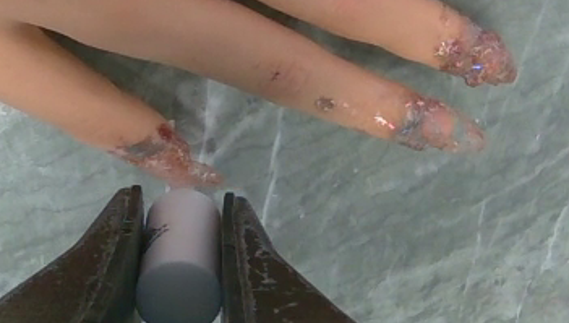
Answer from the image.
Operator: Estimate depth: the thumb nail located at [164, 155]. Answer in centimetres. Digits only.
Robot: 16.6
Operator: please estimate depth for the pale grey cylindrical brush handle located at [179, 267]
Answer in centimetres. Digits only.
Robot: 11.7
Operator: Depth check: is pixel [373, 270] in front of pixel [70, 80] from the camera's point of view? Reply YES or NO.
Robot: NO
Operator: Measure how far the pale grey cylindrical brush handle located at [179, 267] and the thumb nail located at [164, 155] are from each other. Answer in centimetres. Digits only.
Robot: 5.3
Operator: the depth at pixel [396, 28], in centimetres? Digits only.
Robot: 16.2
